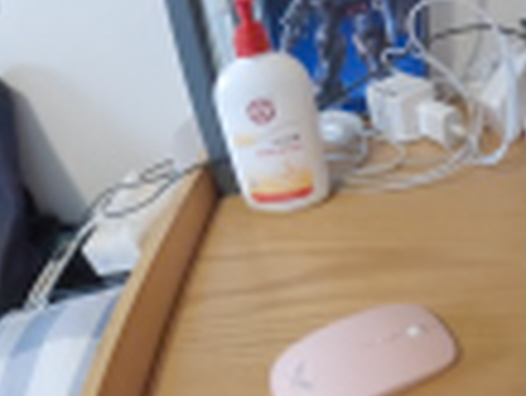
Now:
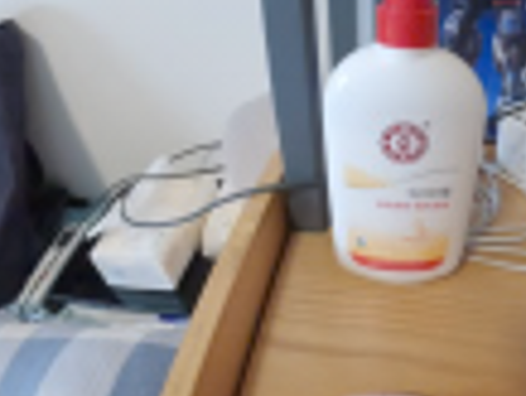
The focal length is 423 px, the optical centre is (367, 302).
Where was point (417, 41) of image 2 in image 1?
[257, 47]
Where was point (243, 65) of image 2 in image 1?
[186, 94]
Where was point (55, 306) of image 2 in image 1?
[58, 298]
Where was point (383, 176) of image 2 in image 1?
[254, 135]
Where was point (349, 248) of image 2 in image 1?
[250, 192]
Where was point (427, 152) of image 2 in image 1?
[276, 113]
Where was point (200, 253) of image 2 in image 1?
hidden
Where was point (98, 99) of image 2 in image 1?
[78, 137]
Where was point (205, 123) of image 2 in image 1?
[163, 145]
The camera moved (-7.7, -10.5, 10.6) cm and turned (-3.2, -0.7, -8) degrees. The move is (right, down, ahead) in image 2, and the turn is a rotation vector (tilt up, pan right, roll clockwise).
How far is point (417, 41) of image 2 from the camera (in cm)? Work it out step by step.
In image 1: (257, 47)
Lens distortion: too large to triangulate
Estimated depth ≈ 16.3 cm
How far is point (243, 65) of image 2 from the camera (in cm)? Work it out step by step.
In image 1: (186, 94)
Lens distortion: too large to triangulate
Estimated depth ≈ 43.9 cm
